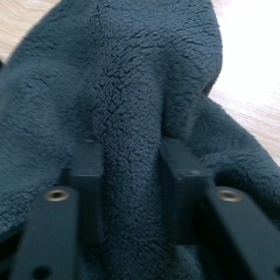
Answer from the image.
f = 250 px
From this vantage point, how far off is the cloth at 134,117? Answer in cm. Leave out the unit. 8.9
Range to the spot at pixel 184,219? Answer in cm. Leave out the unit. 7.6
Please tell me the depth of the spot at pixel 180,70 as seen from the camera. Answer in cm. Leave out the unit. 9.2
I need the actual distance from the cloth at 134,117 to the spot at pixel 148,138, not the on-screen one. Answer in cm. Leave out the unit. 0.9
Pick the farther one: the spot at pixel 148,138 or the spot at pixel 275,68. spot at pixel 275,68
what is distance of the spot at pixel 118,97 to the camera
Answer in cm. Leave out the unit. 9.0
